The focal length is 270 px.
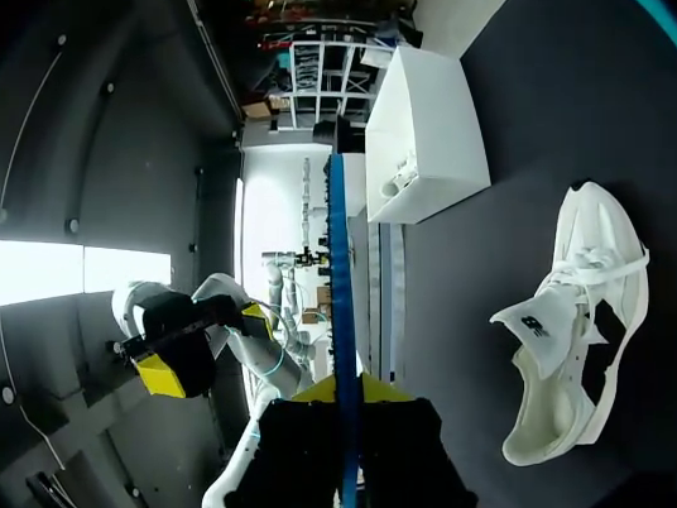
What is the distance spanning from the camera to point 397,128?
62.5 centimetres

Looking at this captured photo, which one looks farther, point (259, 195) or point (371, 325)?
point (259, 195)

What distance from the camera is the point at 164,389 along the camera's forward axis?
0.140 meters

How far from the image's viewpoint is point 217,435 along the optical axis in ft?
13.949

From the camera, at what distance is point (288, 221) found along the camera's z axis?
4.735 m

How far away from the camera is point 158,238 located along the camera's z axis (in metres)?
3.242

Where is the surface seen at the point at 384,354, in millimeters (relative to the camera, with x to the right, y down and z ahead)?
(214, 467, 1162)

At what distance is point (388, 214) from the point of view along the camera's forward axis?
63.2 cm

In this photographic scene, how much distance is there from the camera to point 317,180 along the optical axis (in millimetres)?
4697

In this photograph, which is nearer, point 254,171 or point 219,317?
point 219,317

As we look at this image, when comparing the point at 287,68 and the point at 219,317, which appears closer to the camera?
the point at 219,317

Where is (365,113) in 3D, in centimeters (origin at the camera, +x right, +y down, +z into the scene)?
(46.3, -258.8, 435.5)

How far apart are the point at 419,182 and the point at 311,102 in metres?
4.788

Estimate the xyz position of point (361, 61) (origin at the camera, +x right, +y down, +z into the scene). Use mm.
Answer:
(256, -2452, 2705)

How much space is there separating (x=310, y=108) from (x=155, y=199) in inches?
123.41

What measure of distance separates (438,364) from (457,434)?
0.186 meters

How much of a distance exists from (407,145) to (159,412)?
13.389 feet

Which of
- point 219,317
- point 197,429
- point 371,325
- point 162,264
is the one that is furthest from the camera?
point 197,429

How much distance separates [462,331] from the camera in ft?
1.586

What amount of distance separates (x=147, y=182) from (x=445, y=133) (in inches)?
149.24

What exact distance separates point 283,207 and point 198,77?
2.787 meters

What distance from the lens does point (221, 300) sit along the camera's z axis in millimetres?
275

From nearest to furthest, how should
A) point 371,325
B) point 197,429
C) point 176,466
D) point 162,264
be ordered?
1. point 371,325
2. point 162,264
3. point 176,466
4. point 197,429
